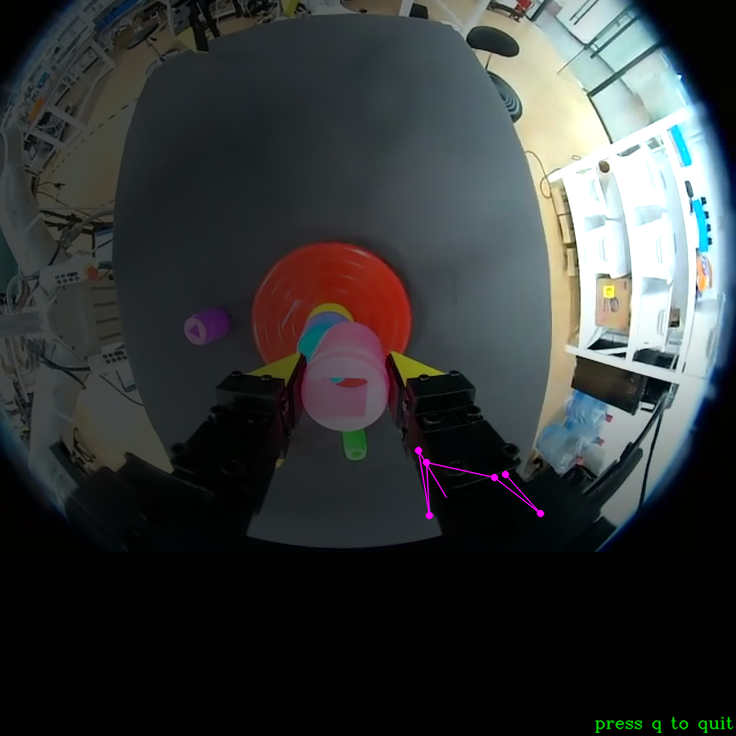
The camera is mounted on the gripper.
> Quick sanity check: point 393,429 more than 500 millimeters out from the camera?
No.
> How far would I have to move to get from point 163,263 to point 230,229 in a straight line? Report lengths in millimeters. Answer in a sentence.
The actual distance between point 163,263 and point 230,229 is close to 116 millimeters.
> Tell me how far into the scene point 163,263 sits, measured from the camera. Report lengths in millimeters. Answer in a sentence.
The z-distance from the camera to point 163,263 is 252 millimeters.
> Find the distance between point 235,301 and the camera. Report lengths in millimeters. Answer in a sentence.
The distance between the lens and point 235,301 is 257 millimeters.
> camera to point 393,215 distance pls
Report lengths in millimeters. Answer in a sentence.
Measured from the camera, point 393,215 is 267 millimeters away.
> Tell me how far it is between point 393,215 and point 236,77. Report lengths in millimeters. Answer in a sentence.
The actual distance between point 393,215 and point 236,77 is close to 337 millimeters.
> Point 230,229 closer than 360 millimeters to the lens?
Yes.
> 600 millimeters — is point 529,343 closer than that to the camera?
Yes.
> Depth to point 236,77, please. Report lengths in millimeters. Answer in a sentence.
The distance from the camera to point 236,77 is 262 millimeters.
